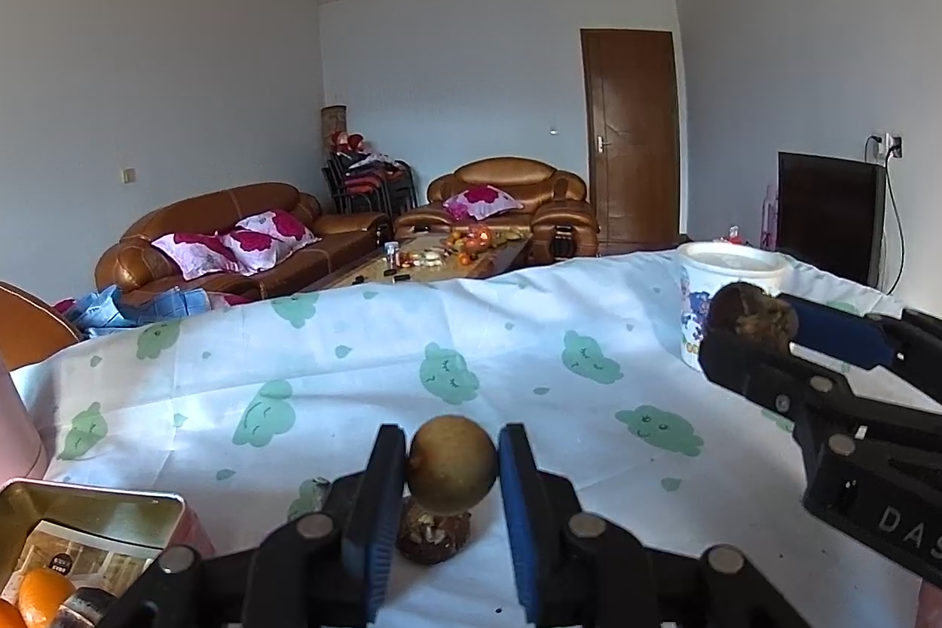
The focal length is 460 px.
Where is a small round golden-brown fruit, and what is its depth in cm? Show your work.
Pixel: (454, 461)
Edge pixels: (451, 415), (451, 514)
Size in pixels = 514 − 415 = 99 px
Physical size ≈ 2.6 cm
Distance = focal length × physical size / size in pixels = 460 × 2.6 / 99 = 12.1 cm
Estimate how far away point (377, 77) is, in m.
4.090
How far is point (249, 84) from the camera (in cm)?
318.2
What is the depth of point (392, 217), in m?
3.920
